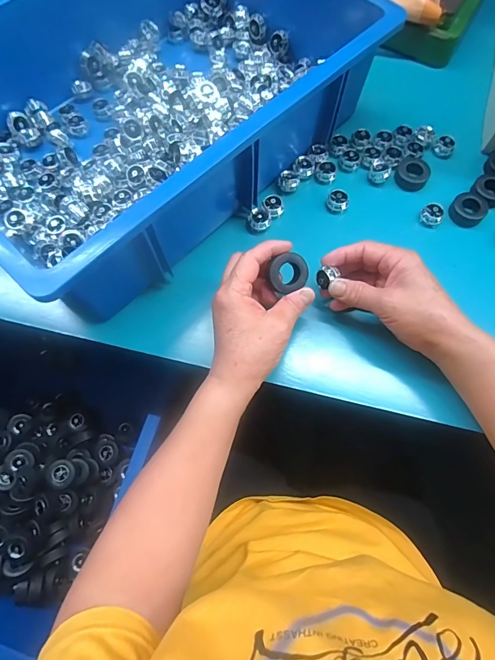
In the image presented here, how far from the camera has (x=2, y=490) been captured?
505 millimetres

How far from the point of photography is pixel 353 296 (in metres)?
0.328

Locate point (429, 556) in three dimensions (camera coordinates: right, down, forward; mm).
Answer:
(248, 307, 470)

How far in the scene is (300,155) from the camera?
43.9 cm

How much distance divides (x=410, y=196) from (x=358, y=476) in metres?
0.386

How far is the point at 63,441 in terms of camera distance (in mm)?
549

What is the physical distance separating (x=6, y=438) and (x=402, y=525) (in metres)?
0.589

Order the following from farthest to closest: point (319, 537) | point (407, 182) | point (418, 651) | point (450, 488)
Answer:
point (450, 488), point (407, 182), point (319, 537), point (418, 651)

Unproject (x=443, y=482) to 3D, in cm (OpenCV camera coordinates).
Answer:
(26.8, 20.9, 47.7)

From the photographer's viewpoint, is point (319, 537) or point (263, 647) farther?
point (319, 537)

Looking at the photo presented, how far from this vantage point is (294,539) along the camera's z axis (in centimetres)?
38.1

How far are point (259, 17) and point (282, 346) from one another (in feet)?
1.523

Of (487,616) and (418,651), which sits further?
(487,616)

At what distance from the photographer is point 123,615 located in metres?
0.243

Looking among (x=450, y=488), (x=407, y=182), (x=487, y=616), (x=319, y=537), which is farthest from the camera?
(x=450, y=488)

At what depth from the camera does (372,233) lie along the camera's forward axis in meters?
0.432

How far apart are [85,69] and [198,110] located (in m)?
0.165

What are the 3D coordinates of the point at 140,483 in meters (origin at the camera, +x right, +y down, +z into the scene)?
(-0.086, 0.125, 0.291)

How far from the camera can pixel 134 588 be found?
25.8cm

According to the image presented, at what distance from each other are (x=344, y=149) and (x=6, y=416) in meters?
0.615

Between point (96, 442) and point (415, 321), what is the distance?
0.484m

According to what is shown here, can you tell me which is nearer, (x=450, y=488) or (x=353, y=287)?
(x=353, y=287)

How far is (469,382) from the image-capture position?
0.306 m
